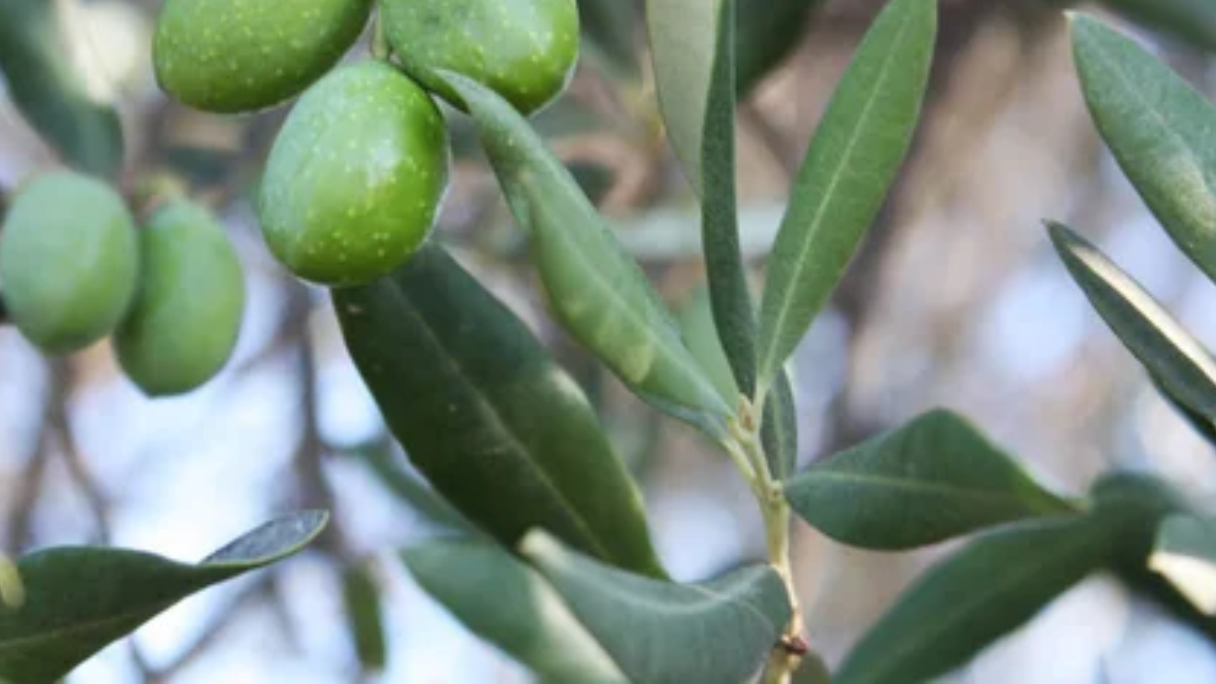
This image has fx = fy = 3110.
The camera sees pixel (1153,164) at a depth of 31.8 centimeters.
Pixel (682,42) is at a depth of 31.4 centimeters.
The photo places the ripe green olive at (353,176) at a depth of 30.5 centimeters.
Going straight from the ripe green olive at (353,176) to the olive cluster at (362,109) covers 0.8 centimeters.
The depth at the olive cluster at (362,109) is 30.9 centimeters.
